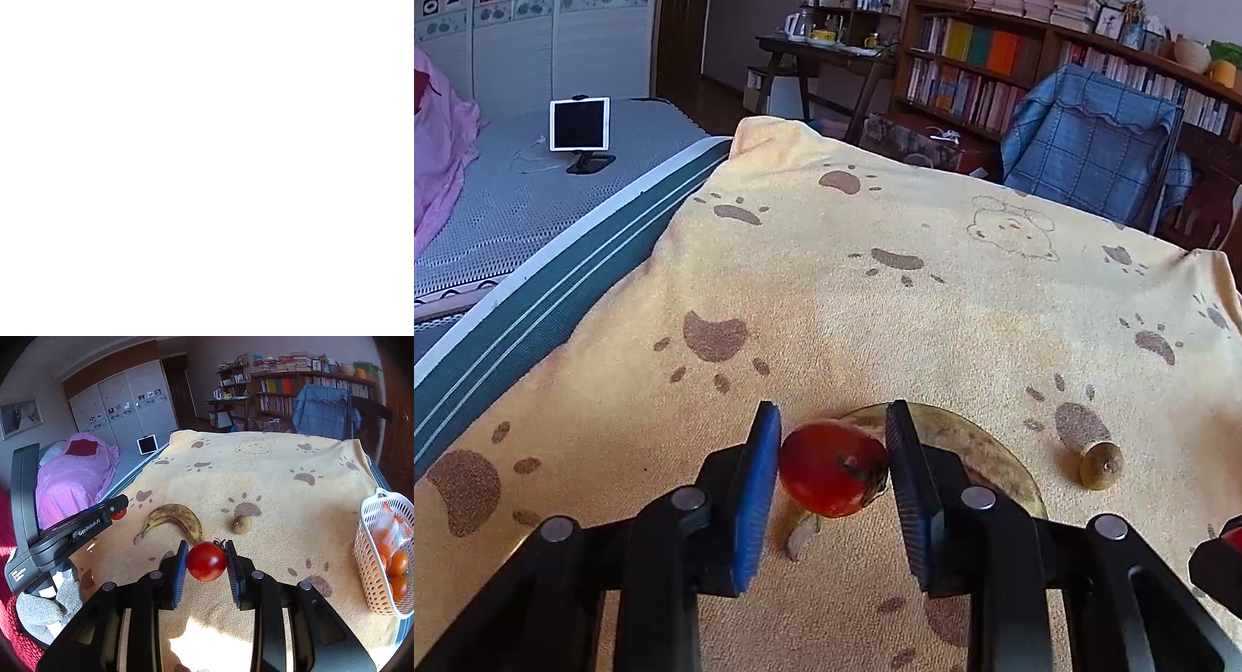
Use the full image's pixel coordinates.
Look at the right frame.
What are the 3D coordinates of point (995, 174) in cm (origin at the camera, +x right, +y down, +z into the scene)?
(63.3, -59.9, 151.7)

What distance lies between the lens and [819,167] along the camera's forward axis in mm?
452

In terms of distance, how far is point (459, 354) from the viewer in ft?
0.718

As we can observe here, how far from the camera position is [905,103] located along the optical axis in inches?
76.63

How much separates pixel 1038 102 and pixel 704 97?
342.1cm

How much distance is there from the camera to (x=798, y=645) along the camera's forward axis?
14.5 centimetres

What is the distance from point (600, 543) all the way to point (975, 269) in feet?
1.120

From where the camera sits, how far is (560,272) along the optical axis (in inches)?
11.74

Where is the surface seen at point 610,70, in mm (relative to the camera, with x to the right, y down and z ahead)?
(-1735, -2051, 2749)

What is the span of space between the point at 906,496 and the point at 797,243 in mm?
277

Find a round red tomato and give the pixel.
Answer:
(834, 468)

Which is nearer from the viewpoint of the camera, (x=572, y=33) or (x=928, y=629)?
(x=928, y=629)

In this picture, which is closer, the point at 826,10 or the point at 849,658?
the point at 849,658

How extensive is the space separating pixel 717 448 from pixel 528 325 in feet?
0.536

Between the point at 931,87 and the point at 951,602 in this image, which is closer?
the point at 951,602

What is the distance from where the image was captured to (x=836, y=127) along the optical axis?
232.6cm

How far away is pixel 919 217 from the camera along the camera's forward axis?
40.7 centimetres

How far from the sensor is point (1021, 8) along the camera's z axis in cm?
124.0
